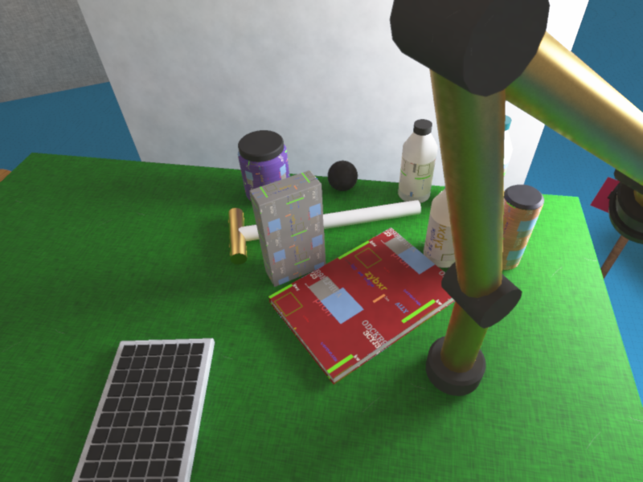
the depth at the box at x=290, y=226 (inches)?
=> 24.9 inches.
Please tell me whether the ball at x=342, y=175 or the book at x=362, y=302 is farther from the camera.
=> The ball.
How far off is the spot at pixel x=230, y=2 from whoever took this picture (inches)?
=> 40.5 inches.
